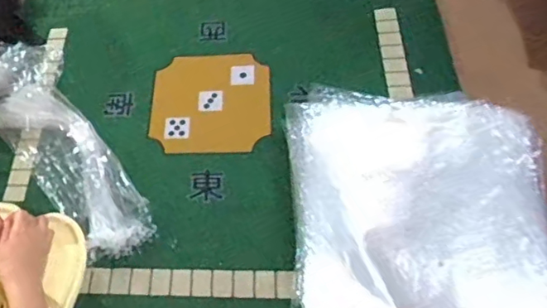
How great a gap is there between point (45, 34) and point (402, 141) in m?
0.696

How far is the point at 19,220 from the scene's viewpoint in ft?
2.422

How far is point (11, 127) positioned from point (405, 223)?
66.1 cm

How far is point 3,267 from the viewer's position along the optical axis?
693 millimetres

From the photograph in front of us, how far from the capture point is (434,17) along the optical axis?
96.9cm

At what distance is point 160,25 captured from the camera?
3.432 feet

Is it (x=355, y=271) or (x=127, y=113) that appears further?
(x=127, y=113)

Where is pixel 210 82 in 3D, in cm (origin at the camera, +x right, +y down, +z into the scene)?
(-11.5, -12.9, 96.1)

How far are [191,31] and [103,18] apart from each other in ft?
0.615

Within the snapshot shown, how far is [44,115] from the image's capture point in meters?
0.899

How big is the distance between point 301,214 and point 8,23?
690 millimetres

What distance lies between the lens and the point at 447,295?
2.507 ft

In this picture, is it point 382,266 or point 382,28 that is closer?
point 382,266

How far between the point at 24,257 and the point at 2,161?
0.246 m

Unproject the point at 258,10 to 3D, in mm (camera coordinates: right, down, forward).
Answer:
(-32, -285, 1063)

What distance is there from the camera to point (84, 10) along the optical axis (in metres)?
1.056

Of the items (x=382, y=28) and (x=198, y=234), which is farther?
(x=382, y=28)

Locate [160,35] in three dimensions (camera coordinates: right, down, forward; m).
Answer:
(-0.224, -0.236, 1.039)

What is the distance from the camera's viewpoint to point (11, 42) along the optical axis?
0.970 meters

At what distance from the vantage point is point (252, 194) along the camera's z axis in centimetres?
86.2

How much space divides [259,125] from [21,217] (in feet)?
1.310
